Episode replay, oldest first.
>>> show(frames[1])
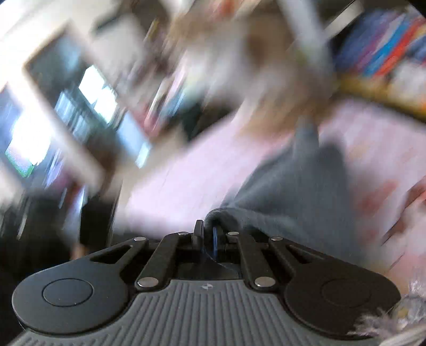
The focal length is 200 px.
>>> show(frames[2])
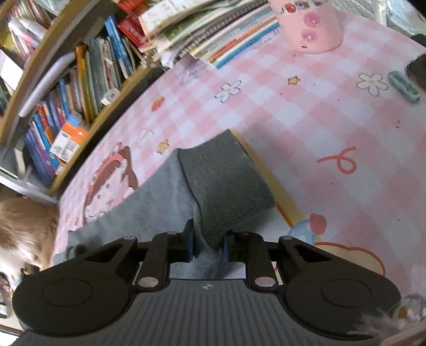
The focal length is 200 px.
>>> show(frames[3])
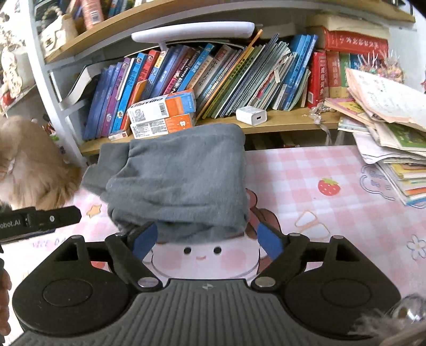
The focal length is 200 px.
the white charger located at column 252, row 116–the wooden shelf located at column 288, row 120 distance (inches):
3.4
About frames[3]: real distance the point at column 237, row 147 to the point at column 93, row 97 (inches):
17.4
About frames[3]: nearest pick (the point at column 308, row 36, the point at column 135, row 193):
point at column 135, row 193
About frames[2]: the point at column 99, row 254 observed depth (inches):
2.8
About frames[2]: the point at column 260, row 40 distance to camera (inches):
11.0
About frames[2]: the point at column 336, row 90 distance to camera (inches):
6.4
